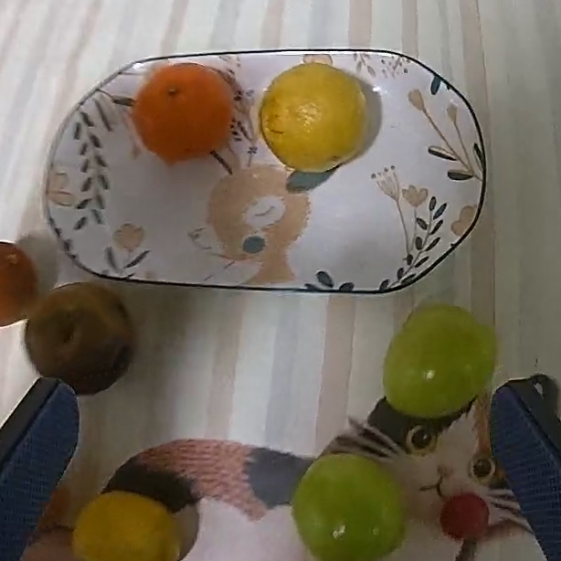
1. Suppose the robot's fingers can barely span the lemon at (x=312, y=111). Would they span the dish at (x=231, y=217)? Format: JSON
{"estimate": "no"}
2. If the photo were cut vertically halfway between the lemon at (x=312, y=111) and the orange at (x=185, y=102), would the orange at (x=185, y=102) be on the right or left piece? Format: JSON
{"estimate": "left"}
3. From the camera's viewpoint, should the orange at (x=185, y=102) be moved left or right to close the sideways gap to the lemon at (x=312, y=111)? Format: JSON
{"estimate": "right"}
